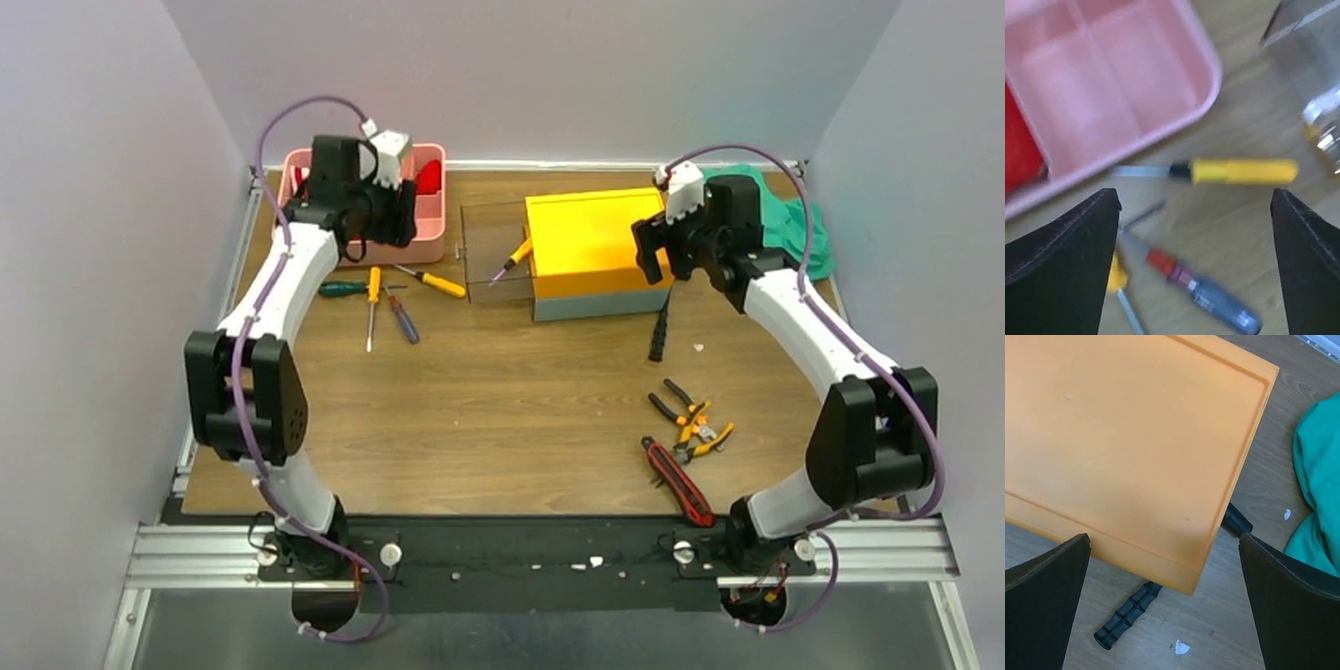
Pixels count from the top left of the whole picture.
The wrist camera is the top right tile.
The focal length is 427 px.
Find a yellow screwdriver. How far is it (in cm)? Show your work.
Position in the image: (1231, 170)
Edge pixels: (1112, 171), (1298, 171)
Apparent size = 1298 - 1112 = 186 px
Actual size ≈ 14.8 cm
Distance from the camera = focal length · actual size / apparent size = 427 · 14.8 / 186 = 34.0 cm
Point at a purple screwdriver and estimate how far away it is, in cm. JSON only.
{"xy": [1209, 289], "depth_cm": 32.4}
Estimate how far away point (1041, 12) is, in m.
0.293
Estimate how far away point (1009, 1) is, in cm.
33.1
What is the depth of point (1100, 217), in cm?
12.5
